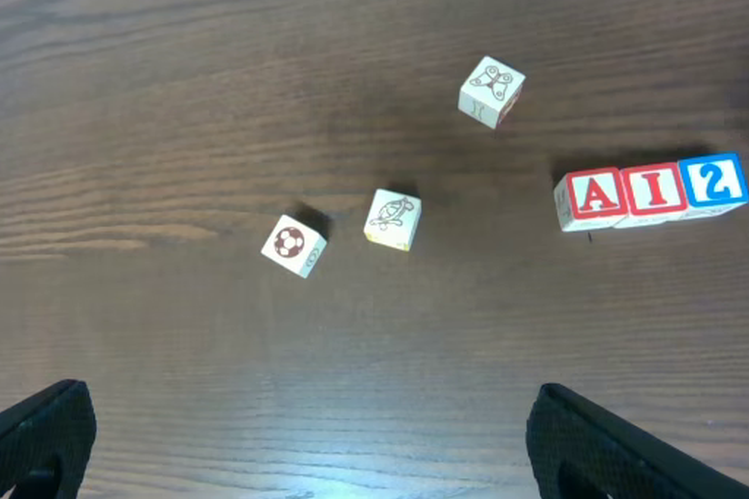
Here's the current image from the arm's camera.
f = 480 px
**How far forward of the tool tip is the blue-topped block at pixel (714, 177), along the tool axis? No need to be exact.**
Estimated 182 millimetres.

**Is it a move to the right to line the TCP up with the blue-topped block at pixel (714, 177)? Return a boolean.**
True

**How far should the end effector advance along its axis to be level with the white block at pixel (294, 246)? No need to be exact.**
Something like 211 millimetres.

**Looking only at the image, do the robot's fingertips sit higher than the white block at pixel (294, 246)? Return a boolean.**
False.

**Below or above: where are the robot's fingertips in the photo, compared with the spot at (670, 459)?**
The robot's fingertips appear above the spot at (670, 459) in the photo.

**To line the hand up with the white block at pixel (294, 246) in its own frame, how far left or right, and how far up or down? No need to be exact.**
It's 8 millimetres left and 71 millimetres down in the gripper's frame.

